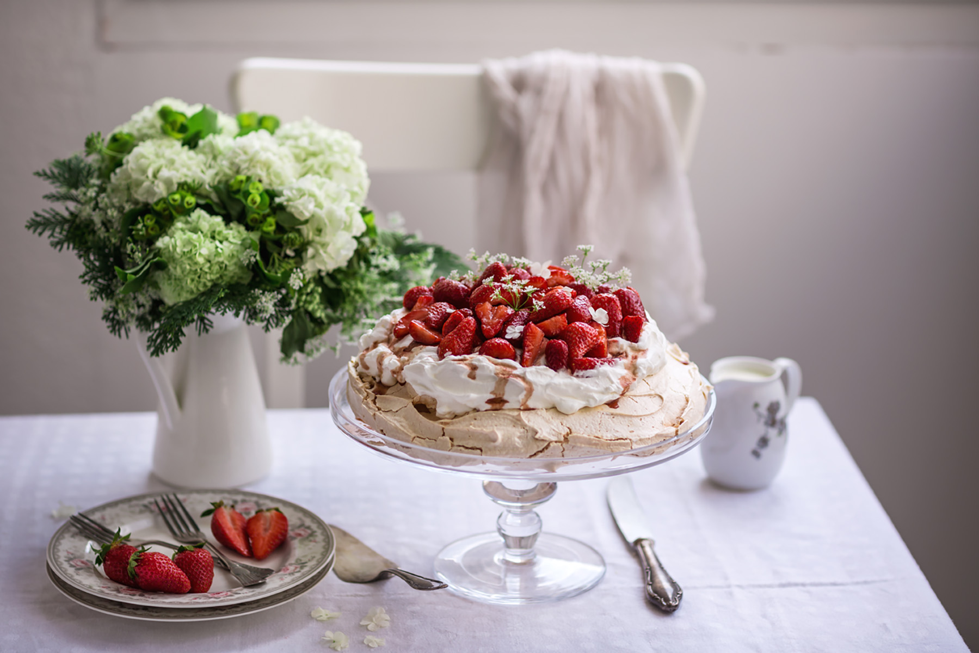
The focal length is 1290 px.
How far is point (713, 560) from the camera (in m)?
1.041
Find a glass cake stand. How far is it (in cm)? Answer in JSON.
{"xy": [518, 497], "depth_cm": 100.5}
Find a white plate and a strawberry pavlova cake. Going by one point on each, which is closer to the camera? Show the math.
White plate: at (151, 527), depth ≈ 104.1 cm
Strawberry pavlova cake: at (527, 364), depth ≈ 94.2 cm
Depths: 94.2 < 104.1
Closer: strawberry pavlova cake
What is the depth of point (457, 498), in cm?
114.9
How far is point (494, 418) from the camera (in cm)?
92.1
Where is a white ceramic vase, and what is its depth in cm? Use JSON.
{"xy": [209, 411], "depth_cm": 112.9}
